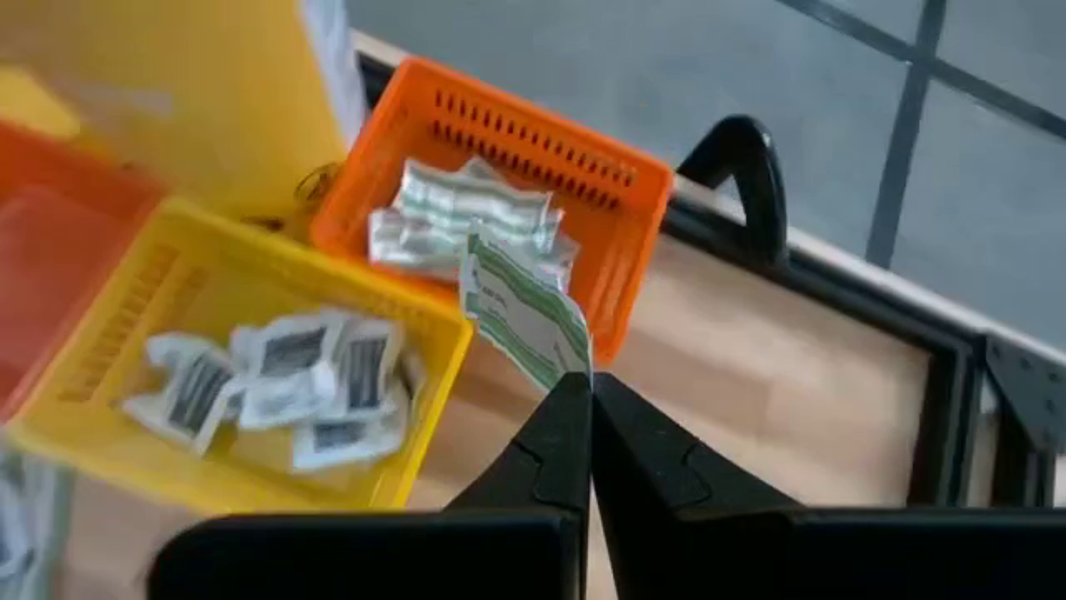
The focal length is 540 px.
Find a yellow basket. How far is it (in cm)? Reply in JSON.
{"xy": [209, 275], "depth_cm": 27.6}
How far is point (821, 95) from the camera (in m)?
1.507
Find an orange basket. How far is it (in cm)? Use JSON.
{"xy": [445, 119], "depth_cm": 30.1}
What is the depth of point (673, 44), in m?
1.453
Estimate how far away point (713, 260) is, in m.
0.339
